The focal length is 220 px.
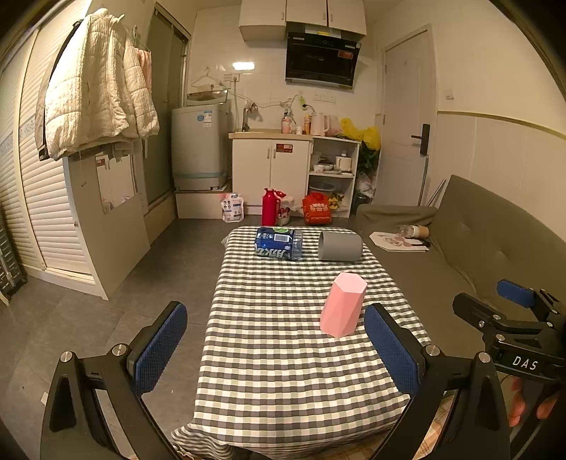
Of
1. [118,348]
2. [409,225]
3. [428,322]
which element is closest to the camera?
[118,348]

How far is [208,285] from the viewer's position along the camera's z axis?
3.919 feet

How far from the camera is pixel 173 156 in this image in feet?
5.680

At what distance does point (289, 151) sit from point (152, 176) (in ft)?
3.977

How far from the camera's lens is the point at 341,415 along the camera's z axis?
20.4cm

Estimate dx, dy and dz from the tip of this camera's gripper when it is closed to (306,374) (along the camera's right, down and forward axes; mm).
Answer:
(44, 152, 135)

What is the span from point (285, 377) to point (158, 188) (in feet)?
6.086

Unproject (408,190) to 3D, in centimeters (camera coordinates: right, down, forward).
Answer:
(112.1, -43.9, 154.5)

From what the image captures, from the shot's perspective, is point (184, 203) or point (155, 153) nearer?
point (155, 153)

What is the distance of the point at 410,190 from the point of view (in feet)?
4.985

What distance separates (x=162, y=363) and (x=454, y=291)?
1.067 metres

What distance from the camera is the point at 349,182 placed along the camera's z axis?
2128 mm

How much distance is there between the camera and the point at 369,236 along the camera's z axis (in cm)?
112.6

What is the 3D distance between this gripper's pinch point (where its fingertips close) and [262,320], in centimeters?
24.8

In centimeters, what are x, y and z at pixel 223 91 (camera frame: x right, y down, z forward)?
(-53.1, -154.5, 180.2)

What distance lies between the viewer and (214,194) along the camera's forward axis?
6.257ft

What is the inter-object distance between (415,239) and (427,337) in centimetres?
97.7

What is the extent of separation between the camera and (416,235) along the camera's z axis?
1.094 metres

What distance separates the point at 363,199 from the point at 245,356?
2304mm

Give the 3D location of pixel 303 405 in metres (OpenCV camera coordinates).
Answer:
(0.037, 0.210, 0.222)

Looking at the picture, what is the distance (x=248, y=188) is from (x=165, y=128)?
39.16 inches

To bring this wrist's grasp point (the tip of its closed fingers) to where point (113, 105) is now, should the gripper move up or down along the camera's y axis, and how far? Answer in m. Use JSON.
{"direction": "up", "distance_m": 0.626}

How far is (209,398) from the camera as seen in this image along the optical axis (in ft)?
0.728

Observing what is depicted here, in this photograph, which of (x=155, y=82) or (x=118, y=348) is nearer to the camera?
(x=118, y=348)

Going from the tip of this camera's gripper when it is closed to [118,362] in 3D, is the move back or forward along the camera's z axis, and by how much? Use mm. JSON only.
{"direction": "back", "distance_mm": 75}

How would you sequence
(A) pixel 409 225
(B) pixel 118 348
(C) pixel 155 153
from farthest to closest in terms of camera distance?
(C) pixel 155 153
(A) pixel 409 225
(B) pixel 118 348

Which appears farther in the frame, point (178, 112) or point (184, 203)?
point (184, 203)
